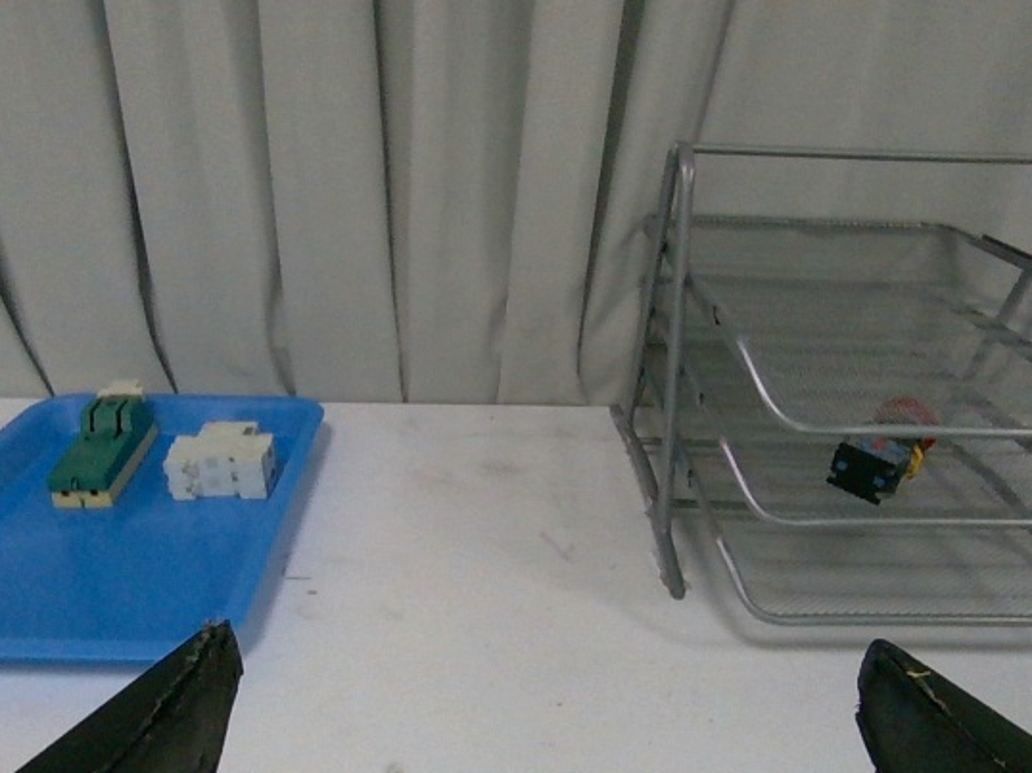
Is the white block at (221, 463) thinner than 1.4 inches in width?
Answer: No
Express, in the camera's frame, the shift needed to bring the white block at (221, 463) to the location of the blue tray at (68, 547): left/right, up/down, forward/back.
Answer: 3.8 inches left / 2.4 inches down / 1.8 inches back
